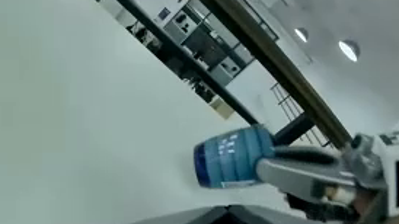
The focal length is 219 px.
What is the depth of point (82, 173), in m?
0.199
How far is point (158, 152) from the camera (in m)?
0.322
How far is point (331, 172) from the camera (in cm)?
21.0
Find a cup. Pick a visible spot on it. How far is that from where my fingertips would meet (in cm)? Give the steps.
Where the fingertips would meet: at (243, 203), depth: about 11.0 cm
Cup: at (233, 160), depth: about 25.6 cm
Ahead = object depth - fingertip depth = 25.6 - 11.0 = 14.6 cm
Right of the fingertips: about -0.2 cm
Down from the fingertips: about 1.6 cm
Straight-line distance = sqrt(ahead^2 + right^2 + down^2) = sqrt(14.6^2 + (-0.2)^2 + 1.6^2) = 14.7 cm
